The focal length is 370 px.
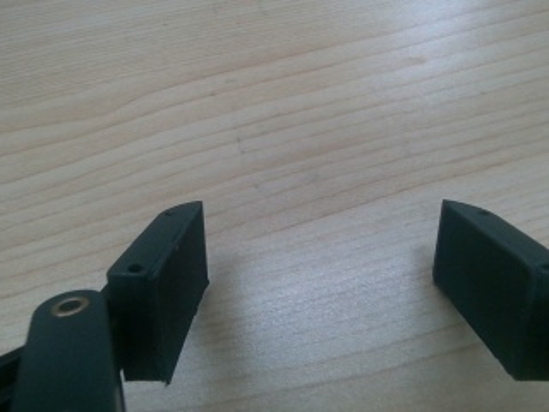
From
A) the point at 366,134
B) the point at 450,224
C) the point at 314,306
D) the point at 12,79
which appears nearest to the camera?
the point at 450,224

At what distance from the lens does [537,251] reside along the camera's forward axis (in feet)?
0.224

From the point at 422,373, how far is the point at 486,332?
3.0 centimetres

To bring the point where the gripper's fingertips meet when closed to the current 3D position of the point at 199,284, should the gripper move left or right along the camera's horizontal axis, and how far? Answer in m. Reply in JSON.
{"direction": "left", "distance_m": 0.031}

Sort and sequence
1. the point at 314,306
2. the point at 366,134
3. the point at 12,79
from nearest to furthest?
1. the point at 314,306
2. the point at 366,134
3. the point at 12,79

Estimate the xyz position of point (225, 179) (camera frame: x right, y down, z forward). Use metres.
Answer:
(-0.017, -0.009, 0.133)

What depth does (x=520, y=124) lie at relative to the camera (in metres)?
0.134

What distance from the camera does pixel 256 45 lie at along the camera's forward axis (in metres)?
0.165

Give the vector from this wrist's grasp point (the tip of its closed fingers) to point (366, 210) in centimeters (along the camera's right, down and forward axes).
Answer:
(1.9, -0.6, 1.0)

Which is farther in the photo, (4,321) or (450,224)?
(4,321)

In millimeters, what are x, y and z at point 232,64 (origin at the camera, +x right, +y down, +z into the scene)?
(-18, -61, 160)

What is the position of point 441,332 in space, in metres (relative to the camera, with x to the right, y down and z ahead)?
(0.047, 0.035, 0.103)

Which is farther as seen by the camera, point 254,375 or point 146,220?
point 146,220

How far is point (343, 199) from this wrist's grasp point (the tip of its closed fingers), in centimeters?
1.9

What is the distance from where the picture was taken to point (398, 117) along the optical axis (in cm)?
14.0

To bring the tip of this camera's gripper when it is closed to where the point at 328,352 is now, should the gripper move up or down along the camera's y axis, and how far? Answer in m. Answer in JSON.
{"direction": "down", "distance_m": 0.033}

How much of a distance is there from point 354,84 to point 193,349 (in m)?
0.114

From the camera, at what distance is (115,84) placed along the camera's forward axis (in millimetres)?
161

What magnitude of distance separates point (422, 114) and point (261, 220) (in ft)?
0.242

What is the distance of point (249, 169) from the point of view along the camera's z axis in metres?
0.135

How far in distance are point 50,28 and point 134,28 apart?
44 mm

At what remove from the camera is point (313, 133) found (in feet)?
0.458

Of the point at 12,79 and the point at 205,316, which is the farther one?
the point at 12,79

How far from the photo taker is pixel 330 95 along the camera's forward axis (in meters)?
0.148

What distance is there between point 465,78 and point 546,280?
0.109 meters

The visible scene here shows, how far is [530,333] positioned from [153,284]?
68 mm

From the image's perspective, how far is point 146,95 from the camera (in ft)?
0.512
